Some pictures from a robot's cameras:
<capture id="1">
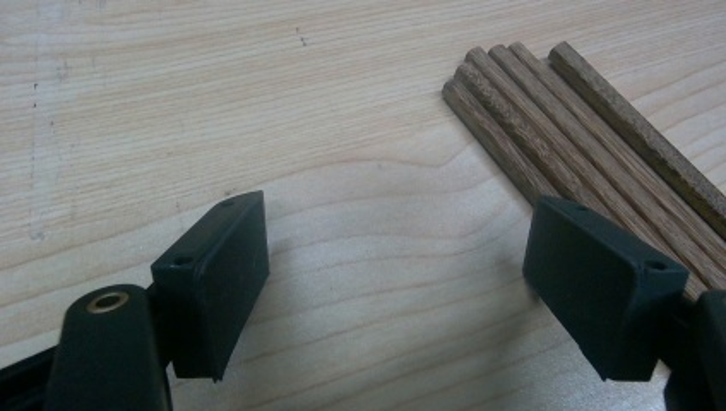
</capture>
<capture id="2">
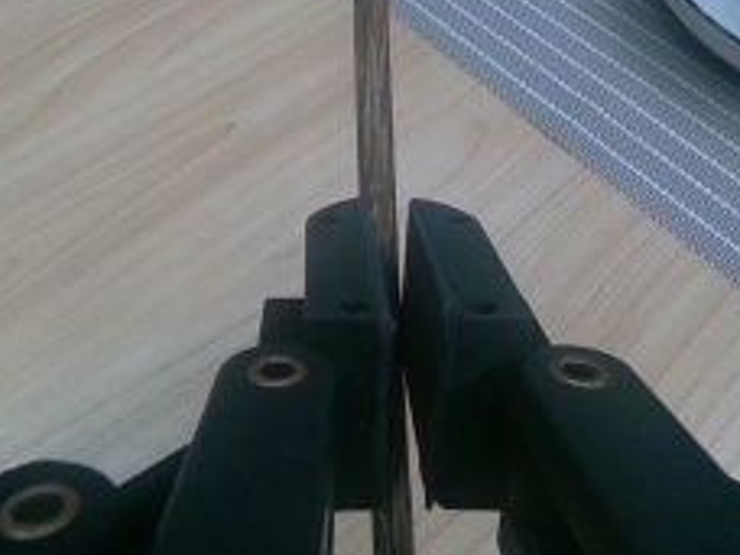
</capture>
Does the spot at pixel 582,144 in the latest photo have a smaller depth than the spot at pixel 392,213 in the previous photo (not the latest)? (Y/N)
N

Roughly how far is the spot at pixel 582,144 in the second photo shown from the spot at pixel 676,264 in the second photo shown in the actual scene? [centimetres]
6cm

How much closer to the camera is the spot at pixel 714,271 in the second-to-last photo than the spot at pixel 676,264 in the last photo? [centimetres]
14cm

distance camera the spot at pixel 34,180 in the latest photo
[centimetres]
25cm

